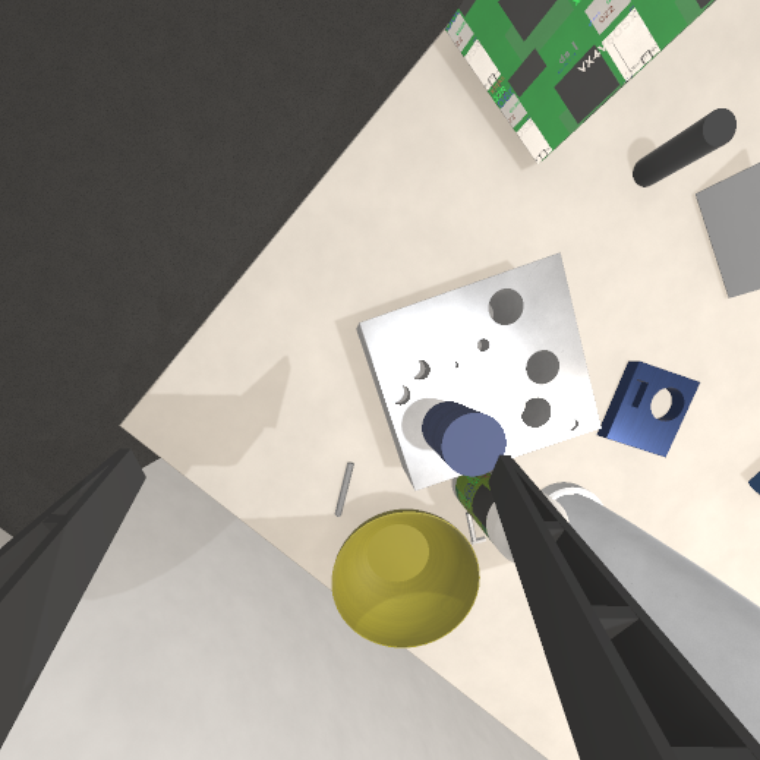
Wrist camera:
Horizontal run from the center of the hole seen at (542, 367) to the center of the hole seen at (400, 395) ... 139 millimeters
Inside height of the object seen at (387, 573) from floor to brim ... 55 millimeters
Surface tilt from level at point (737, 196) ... 52°
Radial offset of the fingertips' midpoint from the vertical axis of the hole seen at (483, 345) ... 147 millimeters
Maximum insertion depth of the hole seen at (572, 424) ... 5 millimeters
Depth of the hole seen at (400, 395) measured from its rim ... 17 millimeters
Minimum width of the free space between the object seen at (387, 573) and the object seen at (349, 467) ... 30 millimeters
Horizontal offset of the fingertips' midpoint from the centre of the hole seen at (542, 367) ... 201 millimeters
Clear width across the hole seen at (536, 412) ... 31 millimeters
